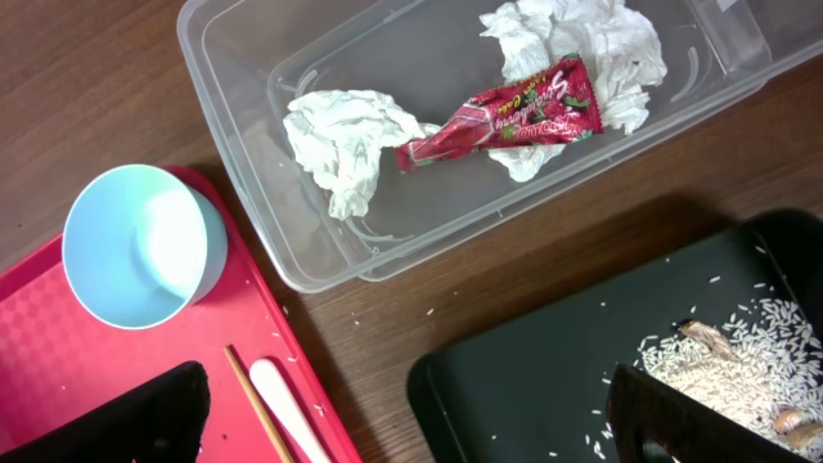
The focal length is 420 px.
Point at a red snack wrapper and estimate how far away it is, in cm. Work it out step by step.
Pixel: (538, 111)
Opposite edges: (397, 154), (593, 91)
Size in the image = √((593 − 397)² + (154 − 91)²) = 206 px
Real size ≈ 13.3 cm
Depth = focal length × real size ÷ size in the image = 420 × 13.3 ÷ 206 = 27.1 cm
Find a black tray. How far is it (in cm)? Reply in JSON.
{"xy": [507, 391], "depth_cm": 29.9}
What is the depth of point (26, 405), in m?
0.36
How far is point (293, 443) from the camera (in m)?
0.32
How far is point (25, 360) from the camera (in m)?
0.36
